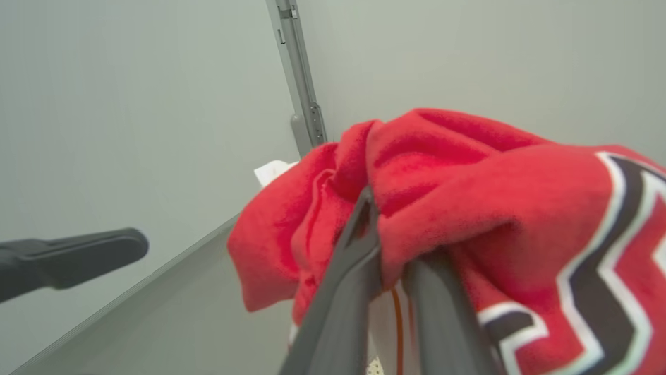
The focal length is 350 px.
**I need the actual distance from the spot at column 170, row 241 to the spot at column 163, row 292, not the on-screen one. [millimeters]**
approximately 144mm

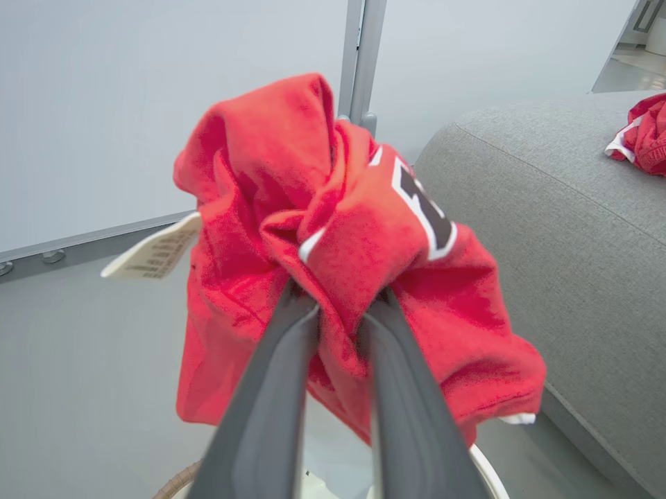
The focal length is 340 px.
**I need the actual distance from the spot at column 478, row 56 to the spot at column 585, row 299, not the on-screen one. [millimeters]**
approximately 675mm

